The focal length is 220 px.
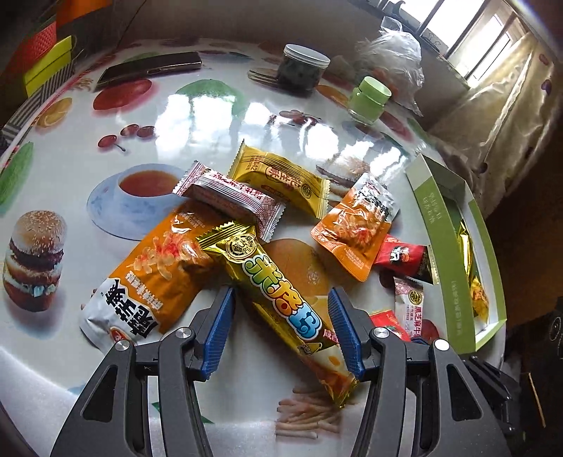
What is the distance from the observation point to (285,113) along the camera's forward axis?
0.733 feet

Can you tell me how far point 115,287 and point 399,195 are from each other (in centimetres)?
27.6

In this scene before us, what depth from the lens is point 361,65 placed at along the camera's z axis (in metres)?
0.342

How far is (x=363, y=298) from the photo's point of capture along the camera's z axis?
0.151 m

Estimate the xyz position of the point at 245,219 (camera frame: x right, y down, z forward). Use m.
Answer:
(-0.021, -0.010, 0.134)

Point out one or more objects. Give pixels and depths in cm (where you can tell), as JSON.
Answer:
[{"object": "big orange chip bag", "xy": [151, 274], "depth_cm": 10.7}, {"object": "long gold snack bar", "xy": [278, 292], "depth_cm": 11.0}, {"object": "plastic bag", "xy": [391, 53]}, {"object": "phone", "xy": [151, 69]}, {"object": "dark jar", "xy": [303, 72], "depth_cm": 24.3}, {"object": "green-lidded jar", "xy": [369, 98], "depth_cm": 24.5}]

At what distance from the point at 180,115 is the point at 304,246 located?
176mm

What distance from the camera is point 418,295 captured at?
0.489 feet

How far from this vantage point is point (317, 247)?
0.156m

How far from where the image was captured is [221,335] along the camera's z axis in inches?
3.49

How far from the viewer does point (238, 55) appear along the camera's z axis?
0.286 m

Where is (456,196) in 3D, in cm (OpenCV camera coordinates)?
(30.7, -6.9, 27.7)

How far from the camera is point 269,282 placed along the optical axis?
11.2cm

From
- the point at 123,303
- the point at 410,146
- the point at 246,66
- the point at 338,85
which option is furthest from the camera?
the point at 338,85

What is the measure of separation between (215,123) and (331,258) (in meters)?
0.165

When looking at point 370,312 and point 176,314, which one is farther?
point 370,312

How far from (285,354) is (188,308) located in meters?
0.065

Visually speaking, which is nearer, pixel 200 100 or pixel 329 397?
pixel 329 397
